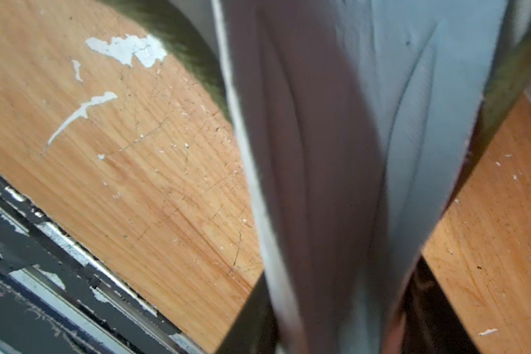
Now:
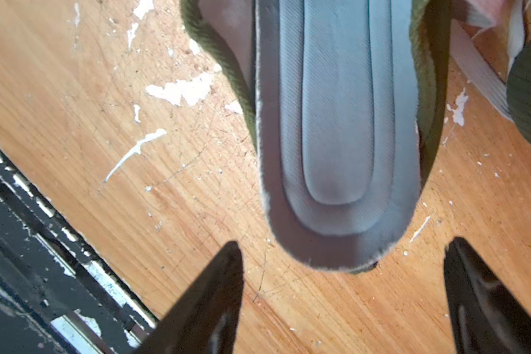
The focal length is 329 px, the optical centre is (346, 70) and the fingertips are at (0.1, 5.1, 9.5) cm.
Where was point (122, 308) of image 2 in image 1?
[85, 268]
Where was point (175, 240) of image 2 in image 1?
[137, 212]
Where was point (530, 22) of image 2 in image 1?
out of view
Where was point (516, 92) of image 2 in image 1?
out of view
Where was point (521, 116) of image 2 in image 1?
out of view
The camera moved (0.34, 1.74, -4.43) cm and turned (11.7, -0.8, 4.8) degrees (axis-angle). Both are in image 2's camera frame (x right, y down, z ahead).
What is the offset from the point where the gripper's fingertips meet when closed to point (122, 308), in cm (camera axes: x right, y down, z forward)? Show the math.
Same point in image 1: (85, 268)
Lens distortion: small
Corrected for the turn = (85, 268) rotated by (-11.7, 0.8, -4.8) degrees = (71, 397)
Shift in y = 397 − 308 = 89 px
Pixels from centre = 397 − 70 = 327 px
Depth = (focal length × move down − pixels from centre × move ahead) ÷ shift = (329 × 1.74 − 327 × (-4.43)) ÷ 89 = (572.46 − (-1448.61)) ÷ 89 = 2021.07 ÷ 89 = 22.7 cm
Right of the camera ≈ -15.5 cm
Down from the camera ≈ 15.4 cm
Offset = (right, down, depth) − fingertips = (-15.5, 15.4, 22.7) − (0.1, 5.1, 9.5) = (-15.6, 10.3, 13.2) cm
Is that point where the fingertips would close? no
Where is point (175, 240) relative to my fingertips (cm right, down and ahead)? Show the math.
Same point in image 1: (137, 212)
Lens distortion: small
Corrected for the turn = (137, 212) rotated by (-11.7, 0.8, -4.8) degrees = (134, 319)
Shift in y = 319 − 240 = 79 px
Pixels from centre = 319 − 70 = 249 px
Depth = (focal length × move down − pixels from centre × move ahead) ÷ shift = (329 × 1.74 − 249 × (-4.43)) ÷ 79 = (572.46 − (-1103.07)) ÷ 79 = 1675.53 ÷ 79 = 21.2 cm
Right of the camera ≈ -11.1 cm
Down from the camera ≈ 10.2 cm
Offset = (right, down, depth) − fingertips = (-11.1, 10.2, 21.2) − (0.1, 5.1, 9.5) = (-11.2, 5.1, 11.7) cm
Is that point where the fingertips would close? no
